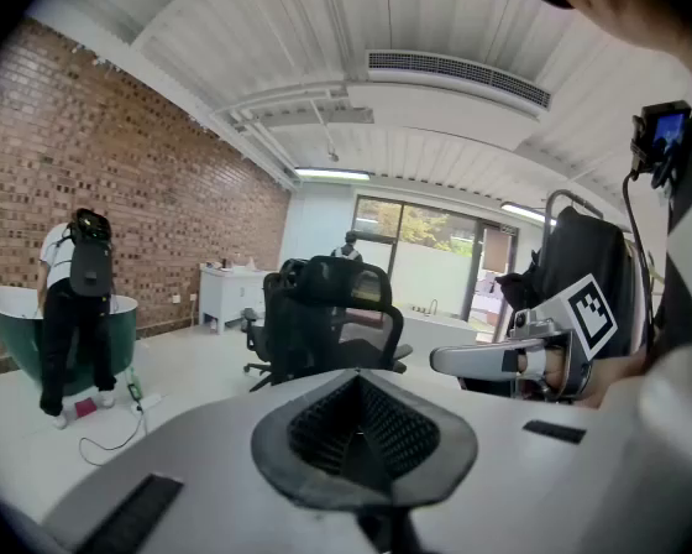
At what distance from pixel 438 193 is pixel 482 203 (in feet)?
2.84

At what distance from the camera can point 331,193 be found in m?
3.23

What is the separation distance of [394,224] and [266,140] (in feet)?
8.25

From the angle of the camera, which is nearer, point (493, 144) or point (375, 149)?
point (493, 144)

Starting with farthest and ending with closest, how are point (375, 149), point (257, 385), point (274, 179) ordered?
point (274, 179) → point (375, 149) → point (257, 385)

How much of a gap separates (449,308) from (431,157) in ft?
8.77

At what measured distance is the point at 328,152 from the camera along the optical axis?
8.779 ft

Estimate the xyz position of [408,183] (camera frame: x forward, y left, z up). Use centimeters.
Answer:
(300.1, -108.4, 165.1)

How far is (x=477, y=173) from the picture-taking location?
2226 millimetres

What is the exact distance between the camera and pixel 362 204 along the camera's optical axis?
3.42m

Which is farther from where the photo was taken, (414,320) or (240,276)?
(414,320)

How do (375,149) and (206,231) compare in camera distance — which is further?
(375,149)

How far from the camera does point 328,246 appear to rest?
10.626 ft

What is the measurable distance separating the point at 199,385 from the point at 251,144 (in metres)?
2.82

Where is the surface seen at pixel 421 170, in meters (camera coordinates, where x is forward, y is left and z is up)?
(2.635, -1.200, 1.723)

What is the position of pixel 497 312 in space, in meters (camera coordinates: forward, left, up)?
(3.055, -3.010, -0.693)

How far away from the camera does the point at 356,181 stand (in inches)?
122.00

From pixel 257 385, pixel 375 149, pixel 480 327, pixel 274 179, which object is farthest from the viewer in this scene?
pixel 480 327

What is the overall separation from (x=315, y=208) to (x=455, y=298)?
3132 millimetres

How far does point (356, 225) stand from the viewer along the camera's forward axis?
3.47 meters

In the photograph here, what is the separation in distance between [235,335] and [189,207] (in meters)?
1.55

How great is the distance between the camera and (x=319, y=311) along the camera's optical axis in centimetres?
59.0

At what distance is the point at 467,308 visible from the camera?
3.21 m
